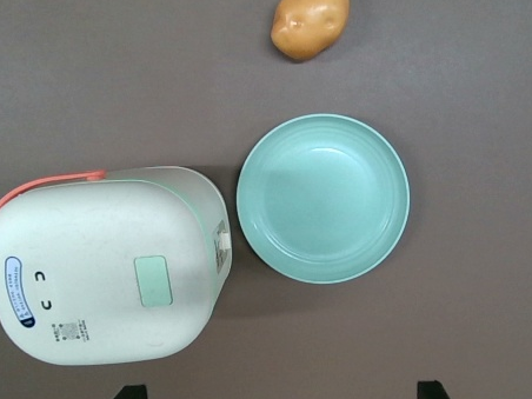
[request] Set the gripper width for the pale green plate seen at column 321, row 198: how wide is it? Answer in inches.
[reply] ~8.0 in
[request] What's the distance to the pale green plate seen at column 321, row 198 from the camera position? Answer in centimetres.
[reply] ~54.3 cm
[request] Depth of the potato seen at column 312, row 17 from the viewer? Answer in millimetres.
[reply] ~451 mm
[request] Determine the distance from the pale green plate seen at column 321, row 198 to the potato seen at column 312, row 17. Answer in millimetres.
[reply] ~199 mm
